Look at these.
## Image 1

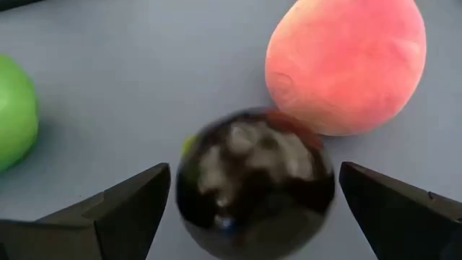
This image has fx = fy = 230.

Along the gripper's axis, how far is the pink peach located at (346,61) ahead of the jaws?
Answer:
I'd say 0.6 cm.
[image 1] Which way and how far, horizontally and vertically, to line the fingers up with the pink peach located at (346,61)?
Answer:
3.8 cm right and 4.9 cm up.
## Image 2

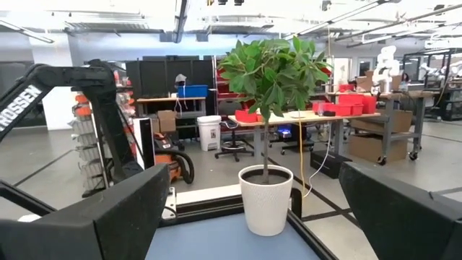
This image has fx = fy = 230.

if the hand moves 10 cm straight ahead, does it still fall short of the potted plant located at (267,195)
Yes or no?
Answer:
Yes.
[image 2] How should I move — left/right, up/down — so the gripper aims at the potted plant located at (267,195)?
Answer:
The offset is 6.4 cm right and 24.6 cm down.
